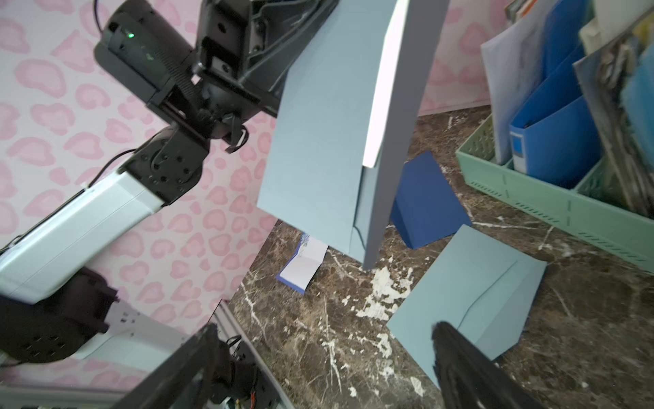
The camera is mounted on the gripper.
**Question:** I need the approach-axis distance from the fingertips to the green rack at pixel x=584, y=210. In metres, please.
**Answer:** Roughly 0.179 m ahead of the tips.

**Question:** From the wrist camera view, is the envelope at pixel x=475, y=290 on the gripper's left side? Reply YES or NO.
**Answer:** NO

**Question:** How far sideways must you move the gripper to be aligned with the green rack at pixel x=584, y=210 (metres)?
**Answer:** 0.306 m right, approximately.

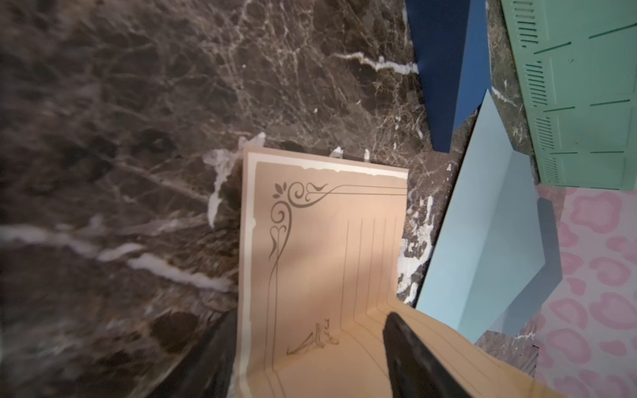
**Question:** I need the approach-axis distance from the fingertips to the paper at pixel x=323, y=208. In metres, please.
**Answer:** Roughly 0.041 m ahead of the tips.

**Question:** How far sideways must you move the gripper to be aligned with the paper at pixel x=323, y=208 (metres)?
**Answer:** 0.007 m right, approximately.

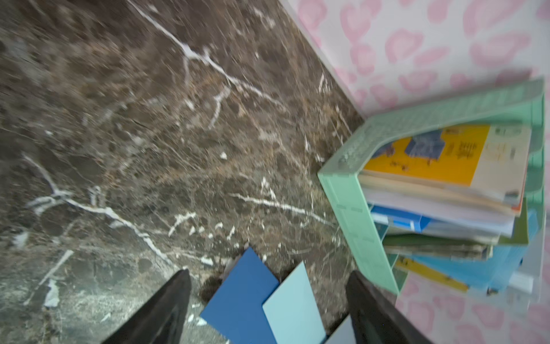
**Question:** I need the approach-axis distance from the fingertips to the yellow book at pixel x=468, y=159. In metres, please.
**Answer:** Roughly 0.229 m ahead of the tips.

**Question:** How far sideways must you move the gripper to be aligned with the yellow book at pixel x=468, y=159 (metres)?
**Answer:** 0.331 m right, approximately.

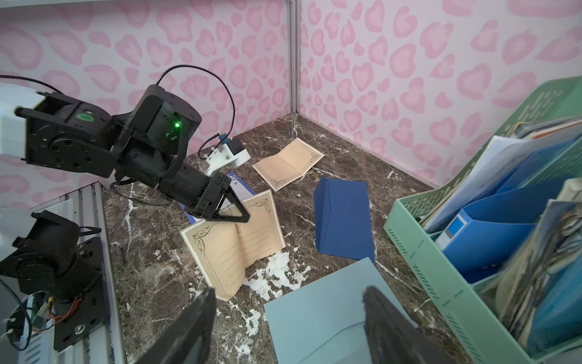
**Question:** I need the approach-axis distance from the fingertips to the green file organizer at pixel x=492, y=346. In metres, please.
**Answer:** Roughly 0.089 m ahead of the tips.

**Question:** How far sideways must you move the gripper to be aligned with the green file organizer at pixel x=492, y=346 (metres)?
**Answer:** 0.267 m right, approximately.

